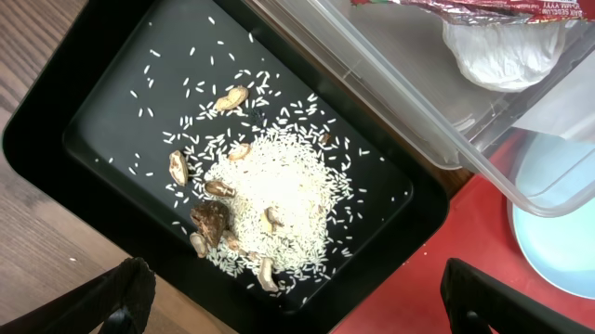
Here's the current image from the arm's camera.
So which is further, the point at (230, 300) or the point at (475, 299)?
Answer:
the point at (230, 300)
need distance the point at (230, 300) to the point at (497, 242)
Answer:
233 millimetres
The point at (325, 51) vs the point at (497, 242): is the first one farther from the camera? True or false?
Answer:
false
Which has the lower depth value, the point at (127, 280) or the point at (370, 253)?
Answer:
the point at (127, 280)
